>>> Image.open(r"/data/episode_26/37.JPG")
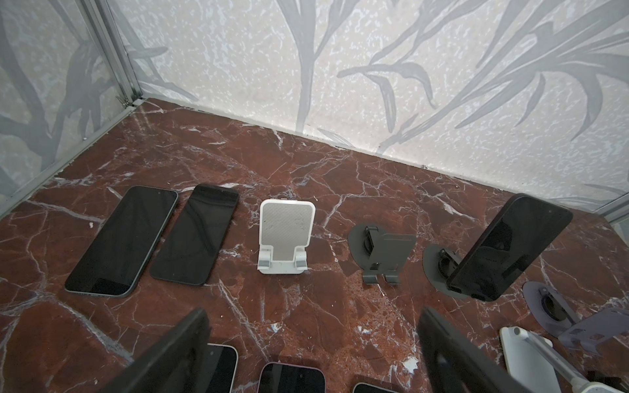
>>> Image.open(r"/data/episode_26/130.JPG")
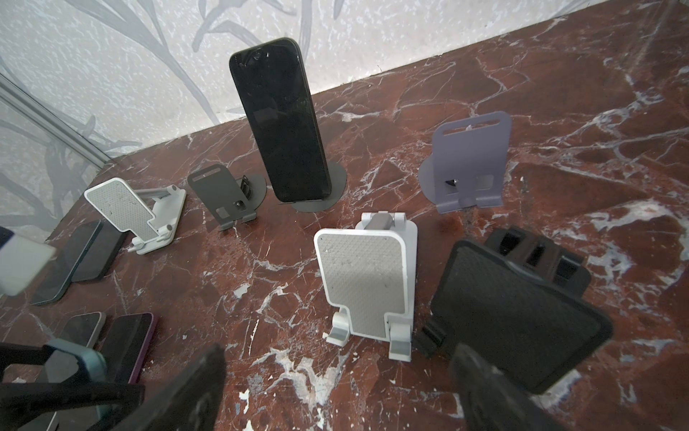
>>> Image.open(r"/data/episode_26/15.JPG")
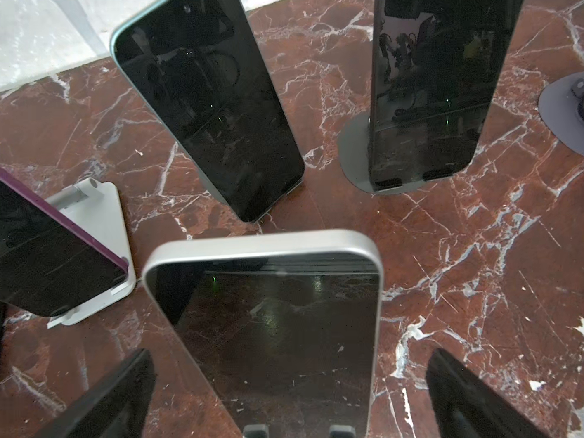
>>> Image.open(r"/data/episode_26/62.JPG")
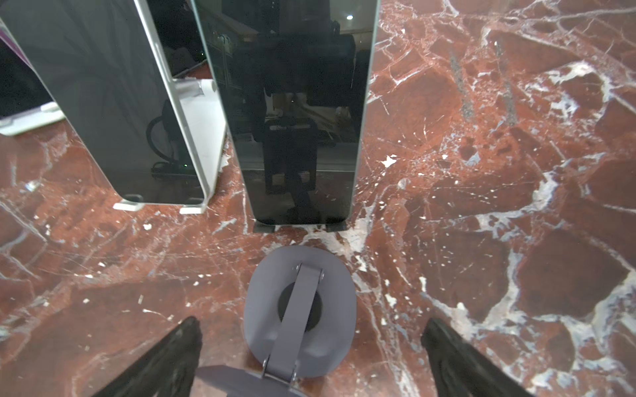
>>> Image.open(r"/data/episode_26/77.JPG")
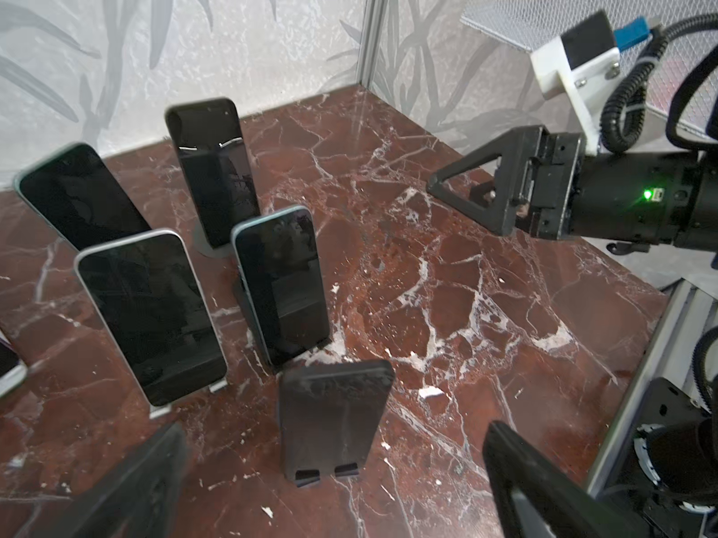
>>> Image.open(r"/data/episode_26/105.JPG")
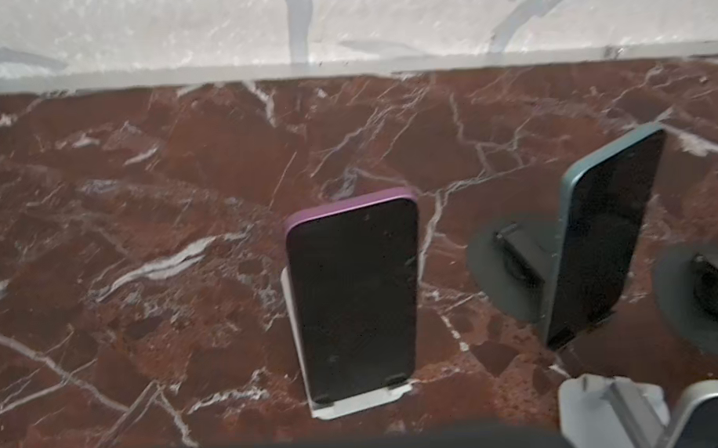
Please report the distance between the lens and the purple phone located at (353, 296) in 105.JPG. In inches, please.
Approx. 11.5in

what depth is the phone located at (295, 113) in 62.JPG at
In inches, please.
Approx. 4.4in

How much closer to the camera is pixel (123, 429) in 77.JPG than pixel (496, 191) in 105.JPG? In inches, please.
7.5in

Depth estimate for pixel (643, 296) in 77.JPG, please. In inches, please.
Approx. 19.2in

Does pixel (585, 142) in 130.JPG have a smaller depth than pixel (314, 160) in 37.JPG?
Yes

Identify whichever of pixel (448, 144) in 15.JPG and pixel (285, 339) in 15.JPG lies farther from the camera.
Pixel (448, 144) in 15.JPG

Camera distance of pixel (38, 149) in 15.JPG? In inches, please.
Approx. 12.0in

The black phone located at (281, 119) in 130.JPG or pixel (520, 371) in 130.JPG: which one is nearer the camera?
Pixel (520, 371) in 130.JPG

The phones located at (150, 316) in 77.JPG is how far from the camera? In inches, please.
Approx. 9.1in

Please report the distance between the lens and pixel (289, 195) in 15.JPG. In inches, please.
Approx. 9.6in

